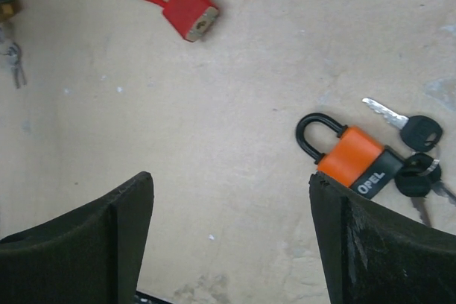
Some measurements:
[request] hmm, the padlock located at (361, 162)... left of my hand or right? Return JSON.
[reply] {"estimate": "right"}
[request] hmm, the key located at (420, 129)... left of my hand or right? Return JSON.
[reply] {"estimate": "right"}
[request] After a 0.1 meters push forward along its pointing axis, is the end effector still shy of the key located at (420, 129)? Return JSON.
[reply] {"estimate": false}
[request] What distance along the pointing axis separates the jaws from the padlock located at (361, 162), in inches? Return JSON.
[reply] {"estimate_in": 1.7}
